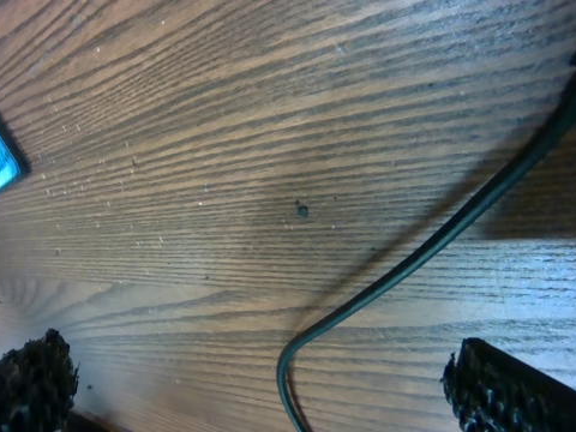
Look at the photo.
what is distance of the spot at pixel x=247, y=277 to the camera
about 17.7 centimetres
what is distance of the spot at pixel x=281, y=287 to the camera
about 16.9 centimetres
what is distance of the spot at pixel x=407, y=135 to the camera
about 11.2 centimetres
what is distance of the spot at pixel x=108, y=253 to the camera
about 23.4 centimetres
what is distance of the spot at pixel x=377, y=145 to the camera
about 11.8 centimetres
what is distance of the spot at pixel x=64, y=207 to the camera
about 23.5 centimetres
